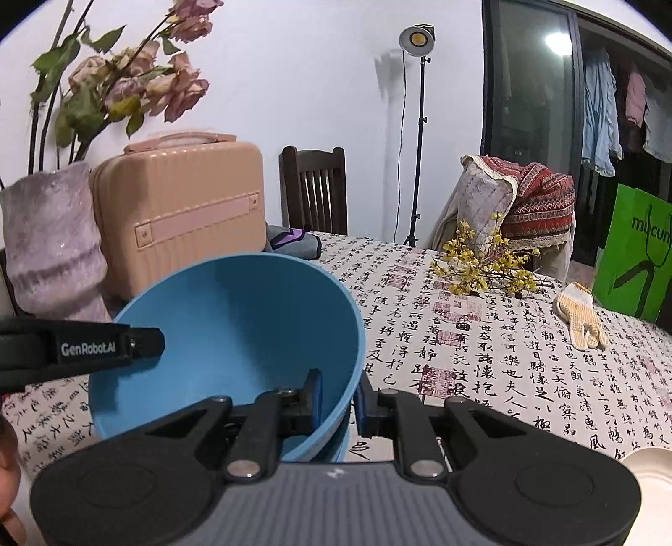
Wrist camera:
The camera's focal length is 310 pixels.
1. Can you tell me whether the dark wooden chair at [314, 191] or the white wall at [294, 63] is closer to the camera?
the white wall
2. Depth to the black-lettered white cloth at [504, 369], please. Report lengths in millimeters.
346 mm
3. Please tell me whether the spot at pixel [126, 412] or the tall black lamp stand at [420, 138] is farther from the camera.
the tall black lamp stand at [420, 138]
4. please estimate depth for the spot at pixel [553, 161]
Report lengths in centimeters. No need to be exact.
157 cm
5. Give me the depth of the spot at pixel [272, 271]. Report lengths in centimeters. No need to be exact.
19 cm
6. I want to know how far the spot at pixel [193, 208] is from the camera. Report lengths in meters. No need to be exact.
0.44 m
